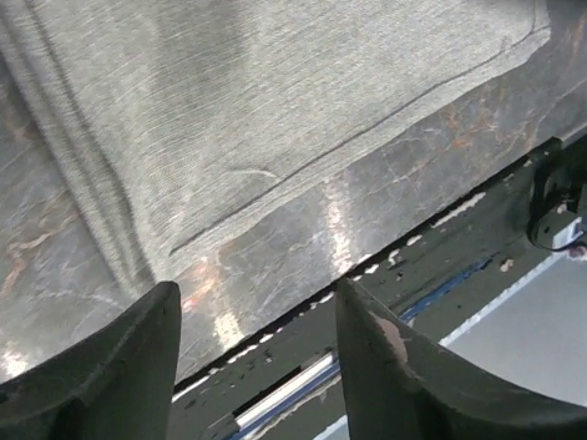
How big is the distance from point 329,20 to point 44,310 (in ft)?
0.529

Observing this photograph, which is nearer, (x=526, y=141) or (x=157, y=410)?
(x=157, y=410)

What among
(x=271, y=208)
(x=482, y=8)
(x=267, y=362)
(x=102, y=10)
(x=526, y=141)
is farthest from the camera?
(x=526, y=141)

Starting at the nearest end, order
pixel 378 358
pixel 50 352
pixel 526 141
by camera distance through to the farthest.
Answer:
1. pixel 378 358
2. pixel 50 352
3. pixel 526 141

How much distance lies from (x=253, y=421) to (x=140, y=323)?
0.759 feet

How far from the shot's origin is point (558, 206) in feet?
1.293

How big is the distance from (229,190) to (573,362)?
56.5cm

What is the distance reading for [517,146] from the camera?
0.350 meters

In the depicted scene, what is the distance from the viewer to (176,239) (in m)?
0.224

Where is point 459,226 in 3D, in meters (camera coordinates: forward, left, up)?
(0.352, -0.106, -0.004)

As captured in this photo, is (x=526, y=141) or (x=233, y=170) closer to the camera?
(x=233, y=170)

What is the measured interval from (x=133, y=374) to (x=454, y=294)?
324 millimetres

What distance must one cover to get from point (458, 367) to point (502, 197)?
0.303 m

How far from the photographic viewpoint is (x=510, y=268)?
1.350 feet

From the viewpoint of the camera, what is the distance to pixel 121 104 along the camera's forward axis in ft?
0.603

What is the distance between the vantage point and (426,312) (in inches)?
14.63

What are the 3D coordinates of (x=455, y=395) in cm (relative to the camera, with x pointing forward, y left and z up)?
(7.4, -2.2, -2.4)

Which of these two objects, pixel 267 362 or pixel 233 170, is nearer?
pixel 233 170

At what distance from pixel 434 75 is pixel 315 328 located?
15.1 cm

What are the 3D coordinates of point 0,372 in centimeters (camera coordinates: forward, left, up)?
(20.3, 11.5, -6.0)

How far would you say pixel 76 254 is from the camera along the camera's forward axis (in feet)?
0.656

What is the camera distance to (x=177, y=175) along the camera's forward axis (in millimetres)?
210

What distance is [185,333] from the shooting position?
0.826 ft
